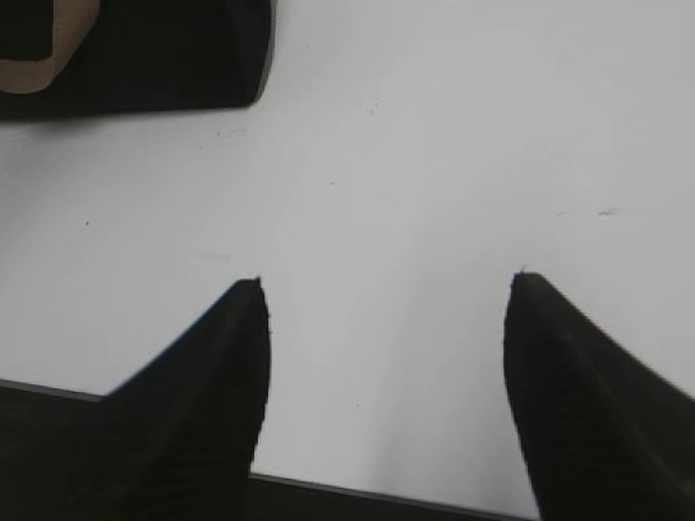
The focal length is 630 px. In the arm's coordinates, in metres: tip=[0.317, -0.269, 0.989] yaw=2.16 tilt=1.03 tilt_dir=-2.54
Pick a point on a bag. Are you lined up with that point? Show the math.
Bag: pixel (151, 17)
Where the gripper would land if lowered straight down: (390, 515)
Error right in the image ≈ -0.145 m
Error up in the image ≈ 0.270 m
Image right, in the arm's axes = (cos(yaw), sin(yaw)) = (cos(2.16), sin(2.16)) = (-0.556, 0.831)
Image up, in the arm's axes = (-sin(yaw), cos(yaw)) = (-0.831, -0.556)
Move = error right · image right + error up · image up = -0.145 · (-0.556, 0.831) + 0.270 · (-0.831, -0.556) = (-0.144, -0.271) m
Target = tip + move = (0.317, -0.269) + (-0.144, -0.271) = (0.173, -0.540) m
Distance to move = √((-0.144)² + (-0.271)²) = 0.307 m
Lined up (within 0.02 m)? 0.307 ≥ 0.02, so no
